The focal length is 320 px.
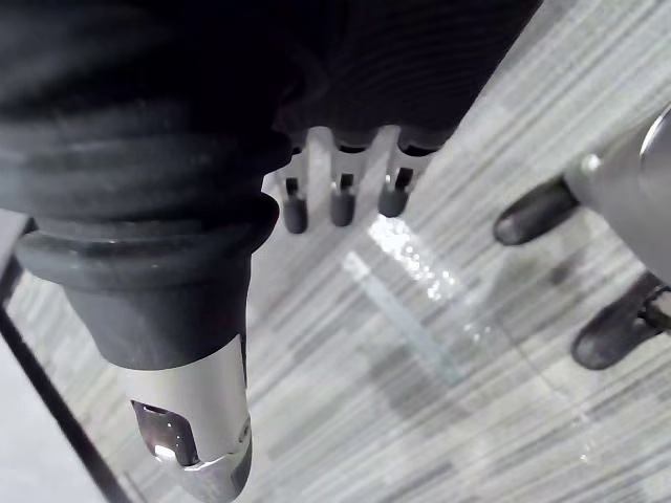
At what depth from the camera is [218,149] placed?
4.6 centimetres

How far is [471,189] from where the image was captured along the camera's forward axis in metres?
0.518

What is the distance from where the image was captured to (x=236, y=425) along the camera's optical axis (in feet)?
0.258

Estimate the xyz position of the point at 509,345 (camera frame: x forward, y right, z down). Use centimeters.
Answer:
(53.7, 31.2, 13.9)

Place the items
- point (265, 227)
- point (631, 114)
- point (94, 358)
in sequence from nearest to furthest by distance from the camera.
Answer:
point (265, 227) < point (631, 114) < point (94, 358)

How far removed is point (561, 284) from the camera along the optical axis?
1.643 ft

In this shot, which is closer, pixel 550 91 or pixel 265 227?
pixel 265 227

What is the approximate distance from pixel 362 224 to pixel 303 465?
21.53 inches

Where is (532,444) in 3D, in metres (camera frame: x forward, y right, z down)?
(0.540, 0.356, 0.314)

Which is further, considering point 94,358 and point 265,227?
point 94,358

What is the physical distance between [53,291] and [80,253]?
1.214 m

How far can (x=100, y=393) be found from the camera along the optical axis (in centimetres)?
90.7

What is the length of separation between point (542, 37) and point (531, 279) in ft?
1.217

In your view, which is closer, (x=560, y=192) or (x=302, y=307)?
(x=560, y=192)

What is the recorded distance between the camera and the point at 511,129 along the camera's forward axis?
19.13 inches

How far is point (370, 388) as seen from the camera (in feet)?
2.075

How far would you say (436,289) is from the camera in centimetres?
56.7

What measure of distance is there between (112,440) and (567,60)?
1.383 metres

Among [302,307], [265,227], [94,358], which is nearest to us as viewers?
[265,227]

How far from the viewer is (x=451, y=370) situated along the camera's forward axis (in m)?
0.574

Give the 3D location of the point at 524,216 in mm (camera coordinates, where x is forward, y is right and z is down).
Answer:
(489, 309, -75)

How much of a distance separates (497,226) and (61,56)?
1.875ft

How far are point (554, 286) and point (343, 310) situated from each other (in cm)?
36.4
